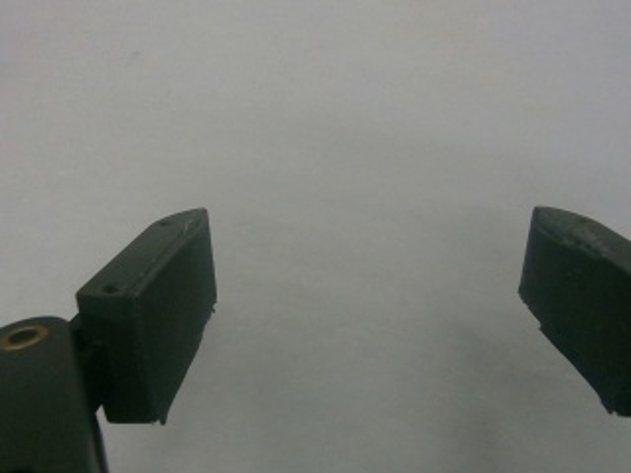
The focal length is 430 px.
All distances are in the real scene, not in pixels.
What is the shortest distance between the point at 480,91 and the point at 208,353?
13.0 cm

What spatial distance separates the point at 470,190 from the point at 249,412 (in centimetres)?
9.3

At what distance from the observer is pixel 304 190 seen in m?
0.14

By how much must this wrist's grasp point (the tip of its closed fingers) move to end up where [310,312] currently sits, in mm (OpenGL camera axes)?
(-16, -14, -6)

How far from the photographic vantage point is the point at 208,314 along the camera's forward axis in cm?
10.6

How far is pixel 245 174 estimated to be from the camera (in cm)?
14.1

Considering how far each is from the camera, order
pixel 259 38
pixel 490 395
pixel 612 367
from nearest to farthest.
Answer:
1. pixel 612 367
2. pixel 490 395
3. pixel 259 38

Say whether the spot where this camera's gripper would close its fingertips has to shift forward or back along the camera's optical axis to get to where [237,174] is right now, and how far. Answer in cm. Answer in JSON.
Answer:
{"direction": "forward", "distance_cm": 2.9}

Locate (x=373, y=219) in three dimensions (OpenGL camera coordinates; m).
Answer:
(0.018, 0.005, -0.131)

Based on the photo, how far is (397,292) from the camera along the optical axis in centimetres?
12.0

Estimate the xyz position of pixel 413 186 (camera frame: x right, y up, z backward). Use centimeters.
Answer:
(3.2, 1.6, -13.7)

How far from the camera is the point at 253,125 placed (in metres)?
0.15

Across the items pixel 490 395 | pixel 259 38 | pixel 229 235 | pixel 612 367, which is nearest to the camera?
pixel 612 367

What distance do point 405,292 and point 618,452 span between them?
0.207 feet

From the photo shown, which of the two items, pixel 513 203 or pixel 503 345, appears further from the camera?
pixel 513 203

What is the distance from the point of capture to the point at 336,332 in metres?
0.12

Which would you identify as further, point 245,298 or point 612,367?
point 245,298

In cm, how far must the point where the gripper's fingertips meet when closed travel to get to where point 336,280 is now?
1.5

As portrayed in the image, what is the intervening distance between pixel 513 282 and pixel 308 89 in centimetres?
9.8

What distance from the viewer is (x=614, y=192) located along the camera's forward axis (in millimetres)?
133

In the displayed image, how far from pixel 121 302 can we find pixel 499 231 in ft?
0.35

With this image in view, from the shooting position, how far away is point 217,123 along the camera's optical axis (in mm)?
152

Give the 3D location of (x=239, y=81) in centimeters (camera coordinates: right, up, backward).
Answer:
(-2.8, 5.8, -16.2)

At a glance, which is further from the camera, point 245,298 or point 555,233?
point 245,298

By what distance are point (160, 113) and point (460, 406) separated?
0.443ft

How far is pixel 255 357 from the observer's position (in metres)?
0.11

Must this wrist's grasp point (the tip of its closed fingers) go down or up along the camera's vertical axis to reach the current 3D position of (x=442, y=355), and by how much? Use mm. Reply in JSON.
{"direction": "down", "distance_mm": 25}
